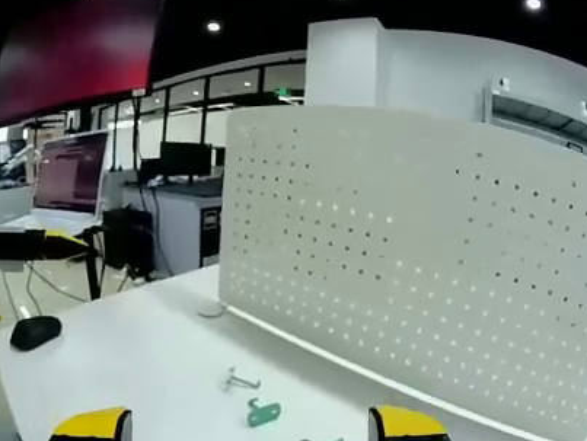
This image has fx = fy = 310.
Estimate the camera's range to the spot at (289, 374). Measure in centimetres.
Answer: I'd estimate 39.5 centimetres.
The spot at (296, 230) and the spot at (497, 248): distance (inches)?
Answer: ~11.2 inches
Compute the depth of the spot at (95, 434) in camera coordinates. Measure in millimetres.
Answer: Maybe 65 millimetres.
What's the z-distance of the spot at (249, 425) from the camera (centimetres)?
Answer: Depth: 28.9 centimetres.
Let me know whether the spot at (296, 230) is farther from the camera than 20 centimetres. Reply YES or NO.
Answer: YES.
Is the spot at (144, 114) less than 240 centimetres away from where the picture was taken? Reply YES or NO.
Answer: NO.
